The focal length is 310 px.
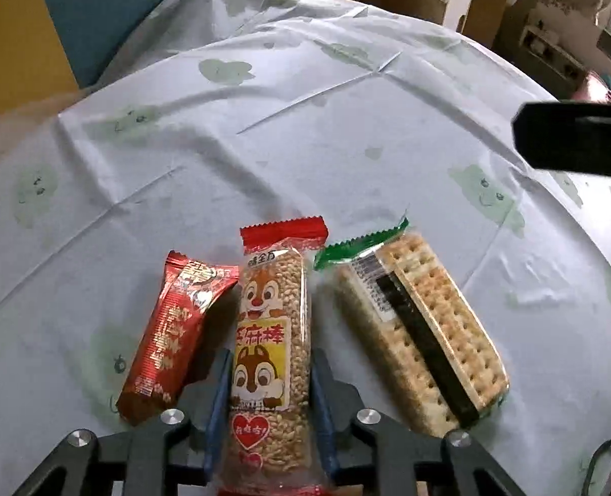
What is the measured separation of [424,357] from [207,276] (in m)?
0.099

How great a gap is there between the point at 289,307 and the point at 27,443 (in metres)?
0.151

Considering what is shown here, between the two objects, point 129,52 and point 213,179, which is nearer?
point 213,179

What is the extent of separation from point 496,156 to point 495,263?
11.3cm

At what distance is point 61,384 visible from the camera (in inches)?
4.09

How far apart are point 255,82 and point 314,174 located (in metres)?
0.118

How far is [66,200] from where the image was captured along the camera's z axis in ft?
0.522

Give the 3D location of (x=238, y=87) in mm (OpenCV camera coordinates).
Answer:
(-51, -134, 229)

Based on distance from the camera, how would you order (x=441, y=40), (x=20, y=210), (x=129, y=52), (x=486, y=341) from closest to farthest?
(x=486, y=341) < (x=20, y=210) < (x=441, y=40) < (x=129, y=52)

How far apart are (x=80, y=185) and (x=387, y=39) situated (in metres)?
0.367

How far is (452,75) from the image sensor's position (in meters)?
0.288

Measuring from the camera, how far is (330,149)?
196mm

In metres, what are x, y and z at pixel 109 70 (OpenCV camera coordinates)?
(-0.441, -0.437, 0.542)

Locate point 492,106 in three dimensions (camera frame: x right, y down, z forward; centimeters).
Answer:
(20.6, -15.6, 26.8)

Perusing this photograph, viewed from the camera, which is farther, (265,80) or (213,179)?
(265,80)

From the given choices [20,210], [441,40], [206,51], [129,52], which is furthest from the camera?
[129,52]

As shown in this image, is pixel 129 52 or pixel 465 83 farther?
pixel 129 52

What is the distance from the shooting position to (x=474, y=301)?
0.147 m

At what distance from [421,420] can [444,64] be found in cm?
37.2

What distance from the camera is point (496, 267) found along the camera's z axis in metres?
0.160

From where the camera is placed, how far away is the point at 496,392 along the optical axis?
0.343ft

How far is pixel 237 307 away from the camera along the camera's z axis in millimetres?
136

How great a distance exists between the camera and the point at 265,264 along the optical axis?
0.126m
